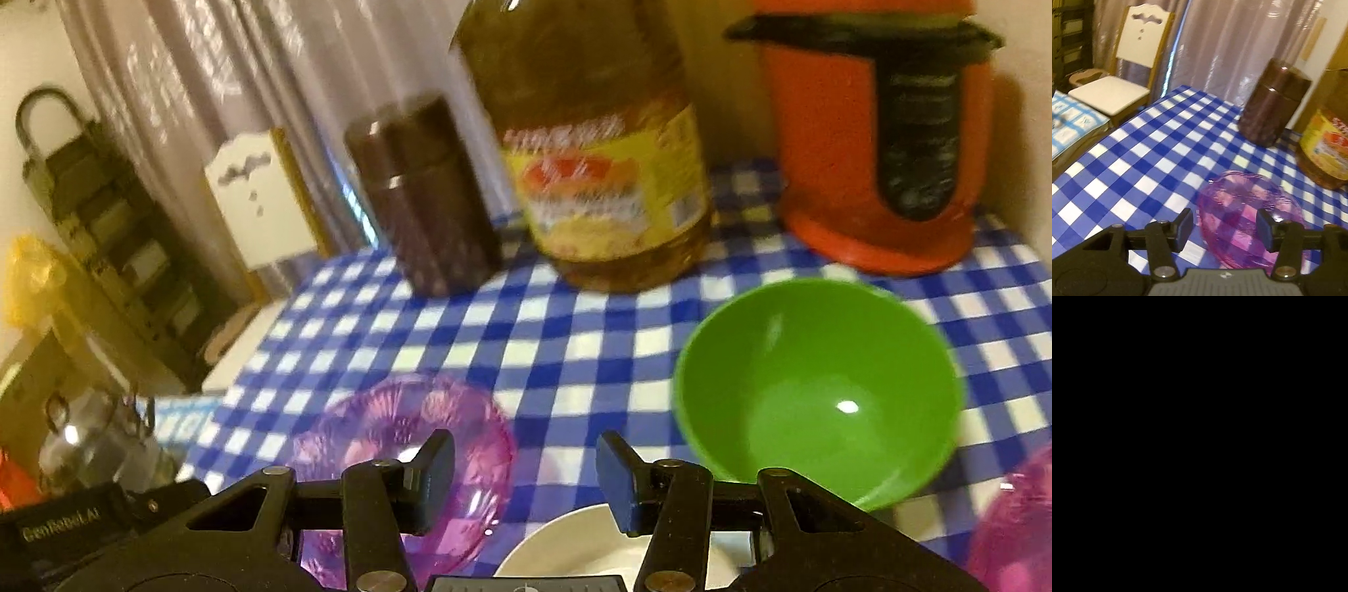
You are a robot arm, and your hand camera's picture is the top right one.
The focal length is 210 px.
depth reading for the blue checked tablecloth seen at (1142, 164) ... 327 millimeters.
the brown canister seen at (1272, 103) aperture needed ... 110 millimeters.
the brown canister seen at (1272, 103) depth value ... 438 millimeters.
